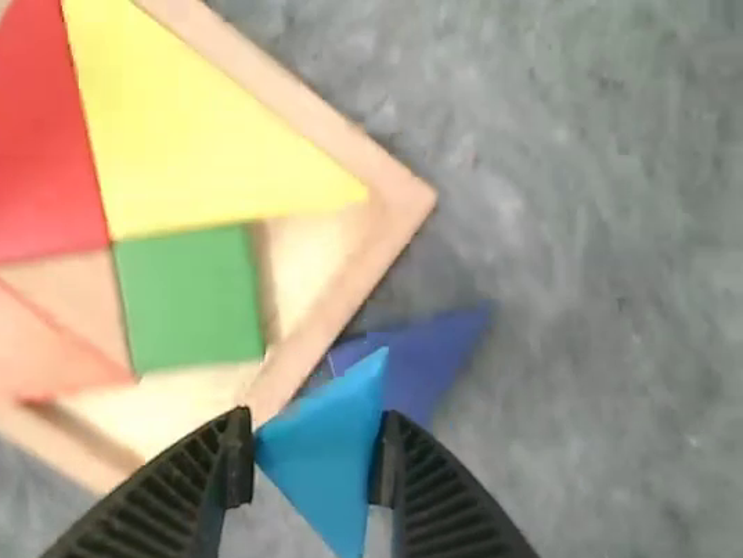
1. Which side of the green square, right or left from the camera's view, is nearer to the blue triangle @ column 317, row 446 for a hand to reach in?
Right
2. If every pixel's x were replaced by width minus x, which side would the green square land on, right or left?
Right
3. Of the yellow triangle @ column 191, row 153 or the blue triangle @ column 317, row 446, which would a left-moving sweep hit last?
The yellow triangle
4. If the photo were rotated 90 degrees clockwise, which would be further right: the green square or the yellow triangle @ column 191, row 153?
The yellow triangle
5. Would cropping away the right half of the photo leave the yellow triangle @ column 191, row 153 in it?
Yes
